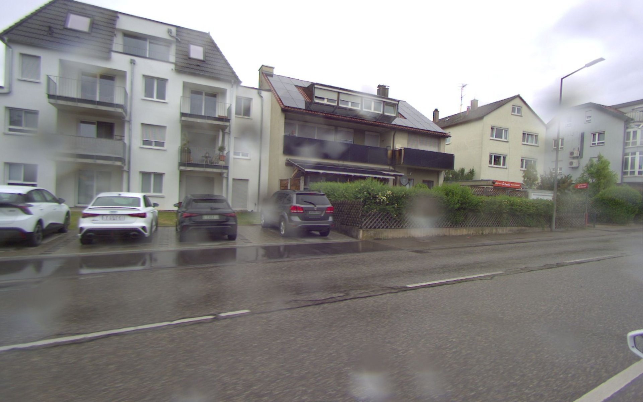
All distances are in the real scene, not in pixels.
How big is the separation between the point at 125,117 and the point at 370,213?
16.1m

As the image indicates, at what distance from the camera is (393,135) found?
25.9 meters

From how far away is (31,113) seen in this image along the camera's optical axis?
20.3 meters

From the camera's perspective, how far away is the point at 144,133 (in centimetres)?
2018

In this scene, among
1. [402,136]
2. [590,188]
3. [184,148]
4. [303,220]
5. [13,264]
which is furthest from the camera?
[590,188]

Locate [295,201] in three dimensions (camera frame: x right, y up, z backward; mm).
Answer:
(-997, 59, -11478)

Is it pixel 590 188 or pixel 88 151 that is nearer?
pixel 88 151

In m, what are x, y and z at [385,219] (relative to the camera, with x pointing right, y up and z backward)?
(2.39, -0.62, -12.78)

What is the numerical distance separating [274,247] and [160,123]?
14.1m

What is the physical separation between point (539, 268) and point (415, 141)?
2045 centimetres

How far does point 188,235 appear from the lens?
11.1 metres

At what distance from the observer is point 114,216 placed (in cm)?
885

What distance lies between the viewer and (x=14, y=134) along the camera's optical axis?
1745cm

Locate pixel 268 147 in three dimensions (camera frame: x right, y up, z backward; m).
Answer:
(-4.02, 3.93, -24.02)

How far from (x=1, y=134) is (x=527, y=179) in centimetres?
3717

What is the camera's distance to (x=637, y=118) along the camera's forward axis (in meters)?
35.0

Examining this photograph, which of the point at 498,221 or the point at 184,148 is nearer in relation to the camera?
the point at 498,221

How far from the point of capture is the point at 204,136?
2258cm

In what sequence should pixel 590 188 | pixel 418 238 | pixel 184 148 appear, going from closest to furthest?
pixel 418 238, pixel 184 148, pixel 590 188

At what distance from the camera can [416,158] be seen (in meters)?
25.3

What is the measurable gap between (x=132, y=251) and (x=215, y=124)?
542 inches

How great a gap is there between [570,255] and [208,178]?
66.7 feet

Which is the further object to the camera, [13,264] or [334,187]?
[334,187]
